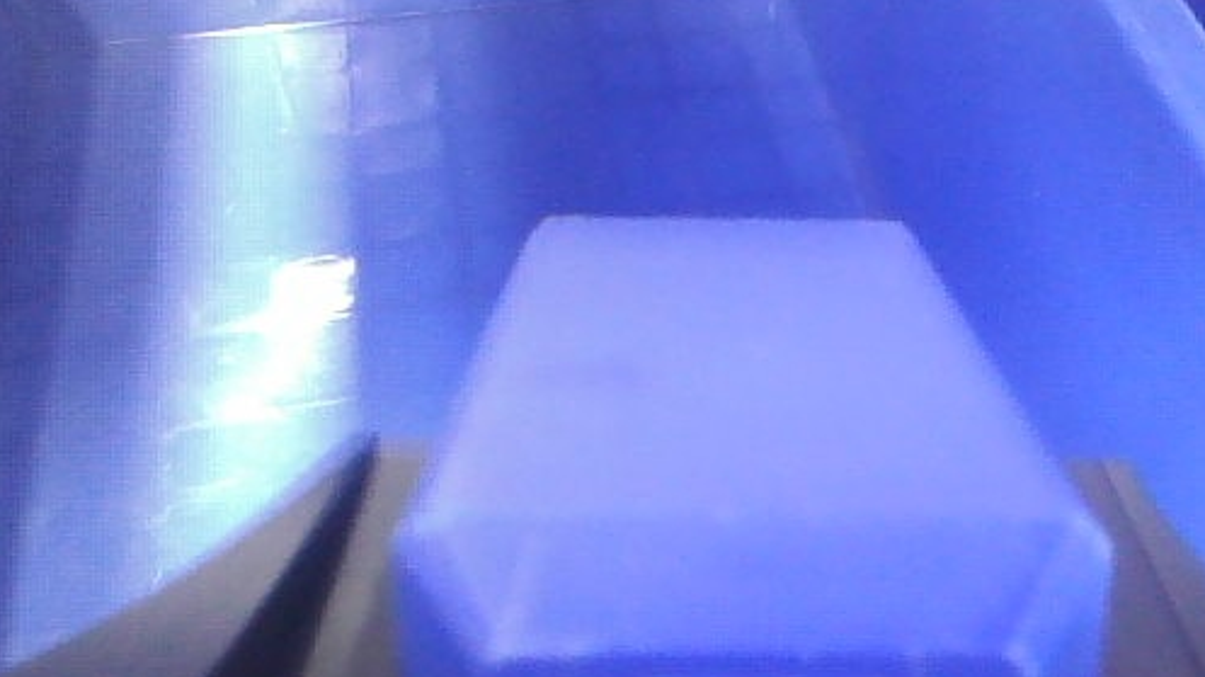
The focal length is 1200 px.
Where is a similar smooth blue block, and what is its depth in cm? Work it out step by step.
Location: (731, 471)
Endpoints: (398, 561), (1111, 561)
Span in pixels = 1111 - 398 = 713 px
Actual span ≈ 4.3 cm
Distance from the camera = focal length · actual span / span in pixels = 1200 · 4.3 / 713 = 7.2 cm
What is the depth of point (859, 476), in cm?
7.9
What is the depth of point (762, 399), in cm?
8.8
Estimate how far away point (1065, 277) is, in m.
0.312
